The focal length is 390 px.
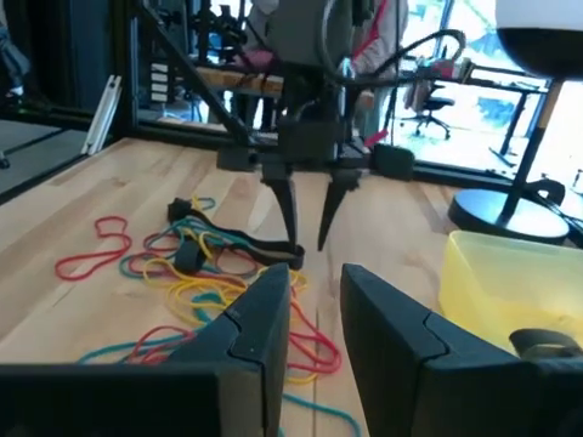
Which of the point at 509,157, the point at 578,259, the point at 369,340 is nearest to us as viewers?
the point at 369,340

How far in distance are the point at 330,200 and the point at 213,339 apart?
1.053 ft

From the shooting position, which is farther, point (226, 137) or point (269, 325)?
point (226, 137)

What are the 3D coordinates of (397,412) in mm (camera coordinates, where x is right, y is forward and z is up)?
(19, 71, -34)

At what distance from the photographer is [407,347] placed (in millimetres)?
65

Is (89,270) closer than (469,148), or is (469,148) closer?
(89,270)

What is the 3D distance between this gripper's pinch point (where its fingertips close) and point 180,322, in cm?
23.8

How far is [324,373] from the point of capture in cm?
29.1

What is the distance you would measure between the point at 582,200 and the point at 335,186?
406.1 centimetres

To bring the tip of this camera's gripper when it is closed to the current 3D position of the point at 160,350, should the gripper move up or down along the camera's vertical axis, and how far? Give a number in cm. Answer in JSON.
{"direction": "down", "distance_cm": 7.8}

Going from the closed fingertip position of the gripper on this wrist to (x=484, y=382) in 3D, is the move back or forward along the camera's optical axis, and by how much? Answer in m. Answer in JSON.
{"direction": "back", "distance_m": 0.063}

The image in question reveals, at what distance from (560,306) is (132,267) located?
42.4 cm

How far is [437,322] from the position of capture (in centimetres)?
7.2

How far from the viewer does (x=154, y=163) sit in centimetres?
62.4

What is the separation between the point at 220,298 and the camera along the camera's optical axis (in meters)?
0.347

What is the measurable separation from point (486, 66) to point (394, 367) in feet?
14.082

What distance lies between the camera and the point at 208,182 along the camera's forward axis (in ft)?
1.903

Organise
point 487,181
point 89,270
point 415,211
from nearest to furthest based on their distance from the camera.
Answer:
1. point 89,270
2. point 415,211
3. point 487,181

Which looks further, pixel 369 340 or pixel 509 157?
pixel 509 157

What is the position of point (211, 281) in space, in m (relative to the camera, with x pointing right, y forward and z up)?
(-0.074, 0.366, -0.058)

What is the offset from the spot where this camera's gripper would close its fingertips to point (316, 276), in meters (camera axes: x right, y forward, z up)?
(0.016, 0.291, -0.040)

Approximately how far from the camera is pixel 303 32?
290 millimetres

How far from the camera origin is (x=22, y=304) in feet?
1.012

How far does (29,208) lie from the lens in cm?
44.2

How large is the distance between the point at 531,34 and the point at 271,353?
19.92 inches

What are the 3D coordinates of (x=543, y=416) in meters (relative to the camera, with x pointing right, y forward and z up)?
(0.024, 0.038, -0.019)

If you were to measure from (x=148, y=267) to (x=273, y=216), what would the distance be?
0.182 metres
